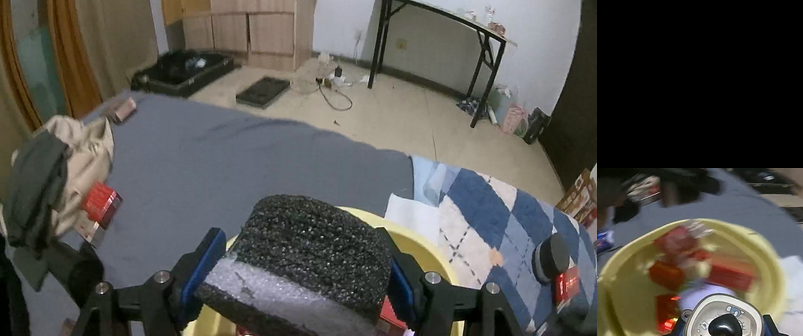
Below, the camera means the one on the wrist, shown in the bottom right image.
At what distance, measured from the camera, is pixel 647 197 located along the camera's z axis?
0.476 meters

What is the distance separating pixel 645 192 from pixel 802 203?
5.029 ft

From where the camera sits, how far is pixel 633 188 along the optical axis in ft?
1.641

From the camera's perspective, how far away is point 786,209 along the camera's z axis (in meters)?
1.263

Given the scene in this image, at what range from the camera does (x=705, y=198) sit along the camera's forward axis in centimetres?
46.7

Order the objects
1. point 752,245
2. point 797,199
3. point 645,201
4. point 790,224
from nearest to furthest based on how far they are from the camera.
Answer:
1. point 752,245
2. point 790,224
3. point 645,201
4. point 797,199

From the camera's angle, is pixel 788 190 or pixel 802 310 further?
pixel 788 190

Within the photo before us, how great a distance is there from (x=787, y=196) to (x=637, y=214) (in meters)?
1.597

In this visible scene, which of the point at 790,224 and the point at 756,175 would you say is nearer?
the point at 790,224

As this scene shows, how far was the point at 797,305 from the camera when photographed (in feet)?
0.699

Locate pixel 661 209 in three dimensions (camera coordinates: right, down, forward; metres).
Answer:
(-0.104, -0.113, 0.447)

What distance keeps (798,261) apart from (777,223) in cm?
12.4

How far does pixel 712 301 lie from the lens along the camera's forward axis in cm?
9.9

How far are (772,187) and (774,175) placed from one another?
22.5cm

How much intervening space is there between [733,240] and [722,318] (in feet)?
0.720

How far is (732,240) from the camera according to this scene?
294 millimetres

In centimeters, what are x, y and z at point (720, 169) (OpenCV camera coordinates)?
(7.3, -34.5, 66.1)

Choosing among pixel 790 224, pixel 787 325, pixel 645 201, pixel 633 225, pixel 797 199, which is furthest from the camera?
pixel 797 199

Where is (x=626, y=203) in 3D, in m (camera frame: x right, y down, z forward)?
(-0.208, -0.136, 0.441)

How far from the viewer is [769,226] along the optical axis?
1.169 ft

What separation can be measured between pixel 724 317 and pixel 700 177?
4.49 inches

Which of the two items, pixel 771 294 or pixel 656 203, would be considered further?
pixel 656 203

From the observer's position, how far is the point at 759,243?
0.267 metres
